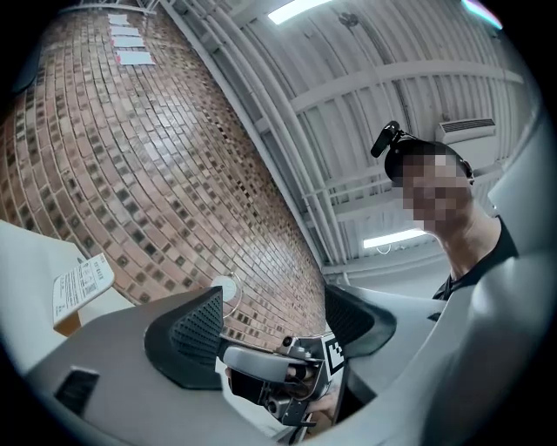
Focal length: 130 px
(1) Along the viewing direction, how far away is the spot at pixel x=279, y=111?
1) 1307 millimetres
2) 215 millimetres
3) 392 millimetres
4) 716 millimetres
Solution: 1)
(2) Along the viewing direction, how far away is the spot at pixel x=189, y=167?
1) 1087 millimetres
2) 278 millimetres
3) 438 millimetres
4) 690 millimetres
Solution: 4)
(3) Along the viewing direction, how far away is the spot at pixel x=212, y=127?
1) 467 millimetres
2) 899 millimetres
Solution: 2)
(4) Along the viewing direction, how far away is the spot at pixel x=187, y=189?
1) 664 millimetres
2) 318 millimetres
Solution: 1)
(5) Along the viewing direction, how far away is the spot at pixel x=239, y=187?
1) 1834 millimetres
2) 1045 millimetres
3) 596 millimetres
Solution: 2)
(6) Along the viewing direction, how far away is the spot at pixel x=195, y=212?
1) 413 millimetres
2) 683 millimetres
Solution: 2)
